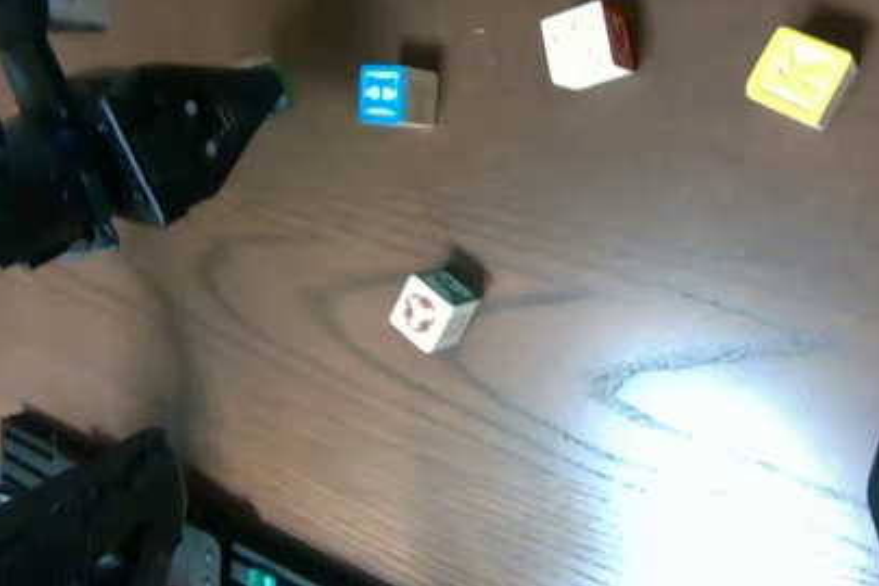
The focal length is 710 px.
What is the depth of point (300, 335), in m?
0.448
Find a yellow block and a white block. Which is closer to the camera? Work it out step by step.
Yellow block: at (799, 74), depth ≈ 26.7 cm
White block: at (587, 44), depth ≈ 31.0 cm
Comparison: 26.7 < 31.0
Closer to the camera: yellow block
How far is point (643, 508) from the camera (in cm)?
34.0
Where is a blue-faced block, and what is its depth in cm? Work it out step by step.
Position in the image: (398, 96)
Opposite edges: (357, 95), (439, 95)
Size in pixels = 439 − 357 = 82 px
True size ≈ 4.4 cm
Depth = focal length × true size ÷ size in pixels = 710 × 4.4 ÷ 82 = 38.1 cm
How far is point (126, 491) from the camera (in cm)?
8.6
